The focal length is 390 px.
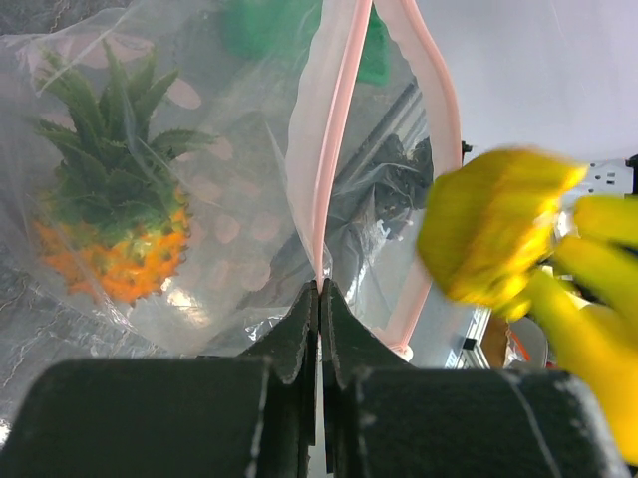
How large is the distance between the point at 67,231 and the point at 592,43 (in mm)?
756

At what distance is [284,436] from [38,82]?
1.200ft

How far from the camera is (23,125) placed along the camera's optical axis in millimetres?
296

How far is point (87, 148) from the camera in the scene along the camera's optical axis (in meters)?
0.326

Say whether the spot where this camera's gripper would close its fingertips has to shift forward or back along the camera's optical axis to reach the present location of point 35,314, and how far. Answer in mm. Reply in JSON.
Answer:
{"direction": "forward", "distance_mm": 154}

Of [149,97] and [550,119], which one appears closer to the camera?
[149,97]

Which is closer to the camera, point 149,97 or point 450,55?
point 149,97

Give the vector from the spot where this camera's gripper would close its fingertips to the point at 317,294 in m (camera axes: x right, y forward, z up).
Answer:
(-0.001, -0.017, 0.001)

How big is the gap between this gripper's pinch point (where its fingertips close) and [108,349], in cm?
28.1

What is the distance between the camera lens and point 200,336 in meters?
0.396

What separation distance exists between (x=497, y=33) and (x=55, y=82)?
0.657m

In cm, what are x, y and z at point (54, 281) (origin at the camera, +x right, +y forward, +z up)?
(-21.8, 31.2, -3.3)

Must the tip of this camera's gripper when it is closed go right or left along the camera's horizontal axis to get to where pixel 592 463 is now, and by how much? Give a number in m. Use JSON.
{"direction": "right", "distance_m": 0.022}

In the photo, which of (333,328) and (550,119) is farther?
(550,119)

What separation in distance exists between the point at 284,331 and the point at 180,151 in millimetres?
336

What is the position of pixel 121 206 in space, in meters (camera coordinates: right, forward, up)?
(-0.180, 0.344, 0.030)

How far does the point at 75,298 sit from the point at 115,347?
57mm

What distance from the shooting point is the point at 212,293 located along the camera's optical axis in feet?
1.334

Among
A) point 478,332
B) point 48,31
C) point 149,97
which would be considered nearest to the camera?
point 48,31

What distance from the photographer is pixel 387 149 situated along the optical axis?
64.0 centimetres

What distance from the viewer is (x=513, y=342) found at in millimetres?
1368

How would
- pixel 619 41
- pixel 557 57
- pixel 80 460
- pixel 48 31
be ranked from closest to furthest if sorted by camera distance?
pixel 80 460, pixel 48 31, pixel 619 41, pixel 557 57

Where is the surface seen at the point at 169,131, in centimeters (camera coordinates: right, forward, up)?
(-15.1, 37.9, 10.6)

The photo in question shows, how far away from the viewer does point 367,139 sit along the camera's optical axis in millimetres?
609

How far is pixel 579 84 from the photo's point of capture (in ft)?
2.156

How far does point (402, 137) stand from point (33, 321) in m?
0.571

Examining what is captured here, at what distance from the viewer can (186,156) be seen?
1.275 ft
